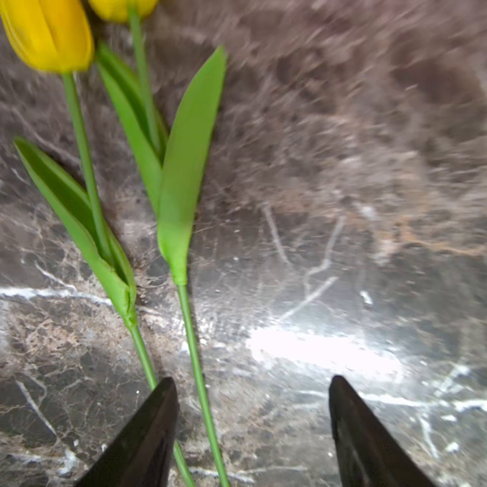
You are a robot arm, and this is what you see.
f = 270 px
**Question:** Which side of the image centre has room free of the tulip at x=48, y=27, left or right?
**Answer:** Right.

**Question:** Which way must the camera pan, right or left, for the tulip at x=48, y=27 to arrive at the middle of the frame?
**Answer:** Left.

